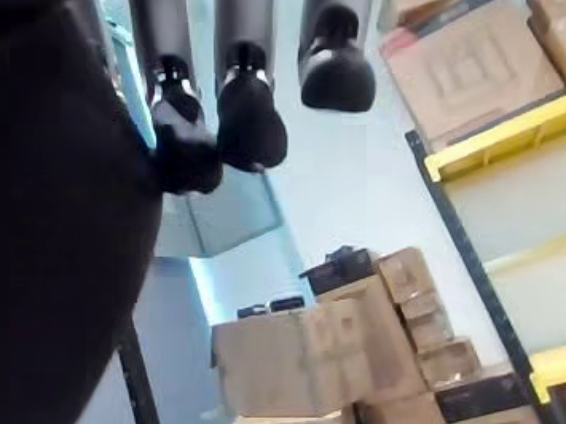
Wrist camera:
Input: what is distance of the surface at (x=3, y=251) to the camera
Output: 9.0 cm
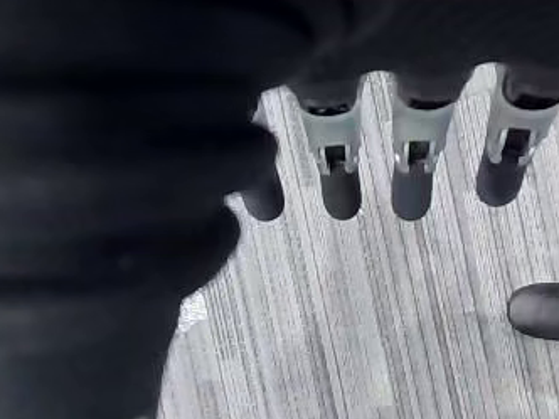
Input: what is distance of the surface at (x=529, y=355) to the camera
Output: 55.5 cm
